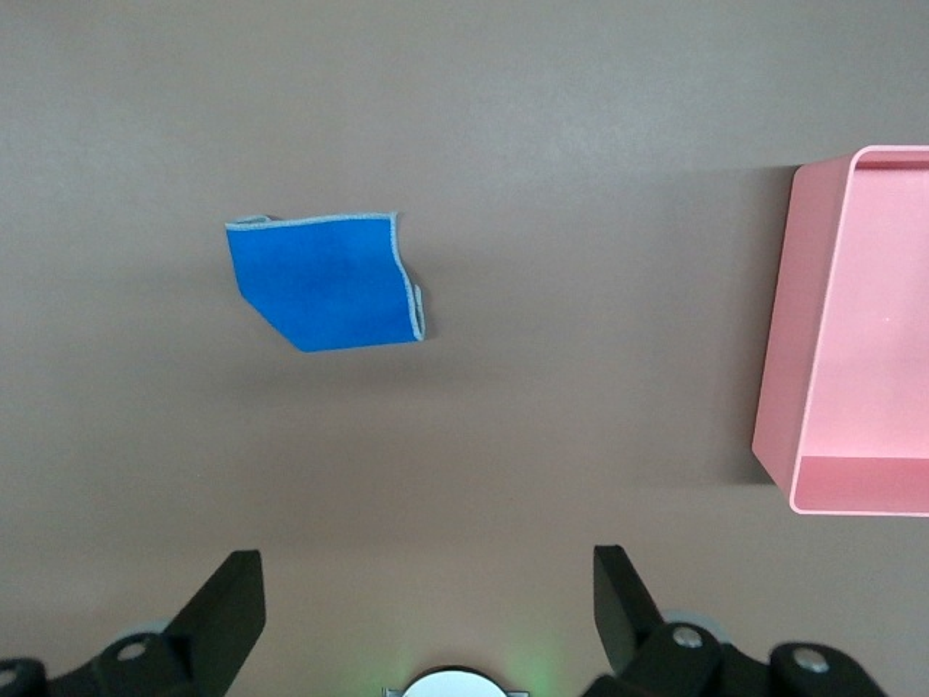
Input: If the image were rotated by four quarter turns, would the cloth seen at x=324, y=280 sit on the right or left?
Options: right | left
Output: left
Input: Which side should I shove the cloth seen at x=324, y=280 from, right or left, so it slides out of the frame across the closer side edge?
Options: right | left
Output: right
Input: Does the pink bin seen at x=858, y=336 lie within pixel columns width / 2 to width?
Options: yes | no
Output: yes
